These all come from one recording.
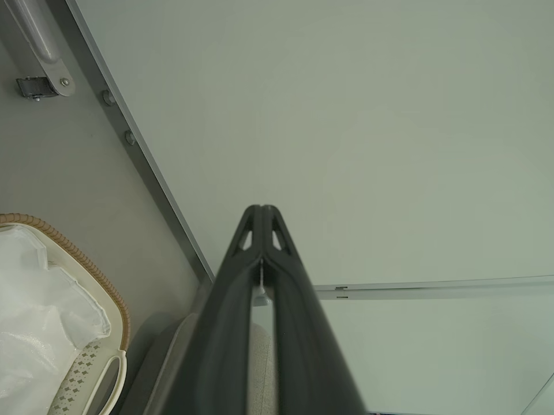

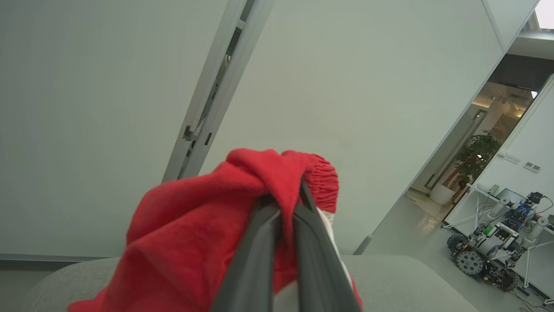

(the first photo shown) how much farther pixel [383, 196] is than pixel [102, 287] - 24.4 centimeters
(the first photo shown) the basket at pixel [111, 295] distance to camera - 42.6 centimeters
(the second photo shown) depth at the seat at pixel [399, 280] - 61.6 centimeters
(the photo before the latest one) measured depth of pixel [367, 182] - 64.2 centimeters
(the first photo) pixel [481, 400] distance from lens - 126.3 centimeters
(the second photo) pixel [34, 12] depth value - 33.9 centimeters
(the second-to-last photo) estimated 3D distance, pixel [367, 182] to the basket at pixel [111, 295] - 54.4 centimeters
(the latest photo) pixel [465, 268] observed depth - 194.1 centimeters
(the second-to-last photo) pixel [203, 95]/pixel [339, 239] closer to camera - Pixel [203, 95]
